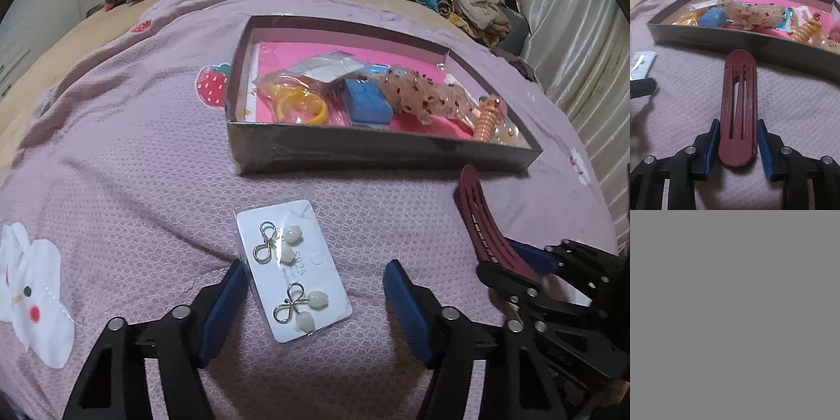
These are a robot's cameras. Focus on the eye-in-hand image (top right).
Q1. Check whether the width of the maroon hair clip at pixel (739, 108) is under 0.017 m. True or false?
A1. False

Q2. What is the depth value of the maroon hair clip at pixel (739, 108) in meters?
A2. 0.116 m

